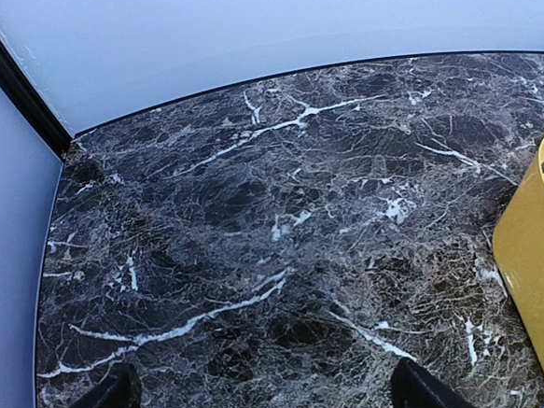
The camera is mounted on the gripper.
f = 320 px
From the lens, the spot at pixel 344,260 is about 27.4 centimeters away.
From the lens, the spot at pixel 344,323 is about 24.5 centimeters away.
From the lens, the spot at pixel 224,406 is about 21.9 centimeters away.
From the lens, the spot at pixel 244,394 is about 22.3 centimeters away.
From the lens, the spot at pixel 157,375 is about 23.7 centimeters away.
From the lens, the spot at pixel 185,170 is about 35.5 centimeters away.
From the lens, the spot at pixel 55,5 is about 29.0 centimeters away.
